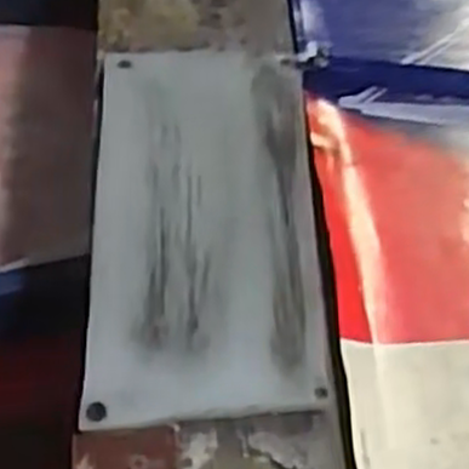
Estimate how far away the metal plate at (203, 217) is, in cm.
40.9
